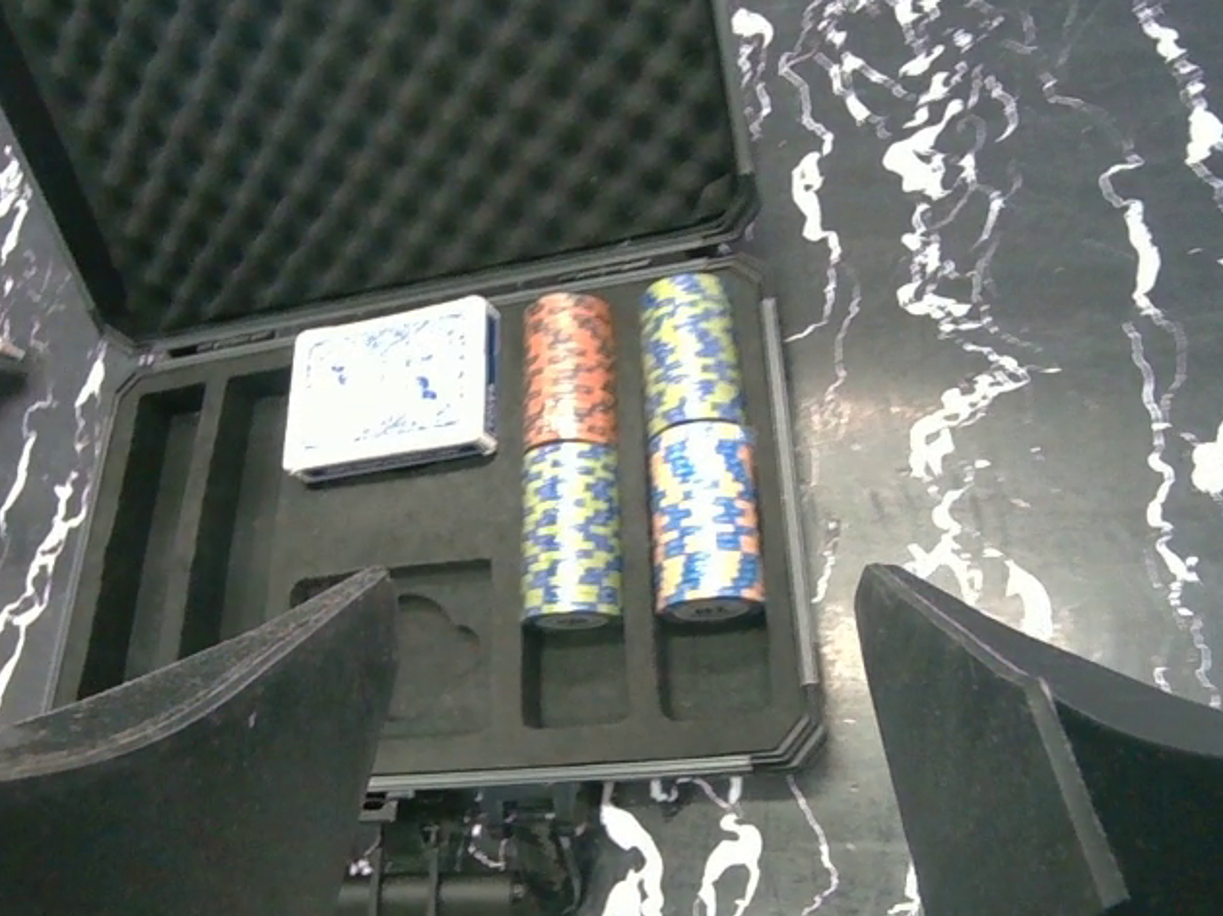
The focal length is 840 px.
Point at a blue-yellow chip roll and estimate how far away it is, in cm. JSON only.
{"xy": [573, 513], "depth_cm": 31.6}
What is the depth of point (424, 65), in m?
0.365
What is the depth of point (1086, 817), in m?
0.074
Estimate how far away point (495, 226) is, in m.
0.388
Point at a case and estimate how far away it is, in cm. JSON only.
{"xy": [315, 163], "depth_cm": 39.2}
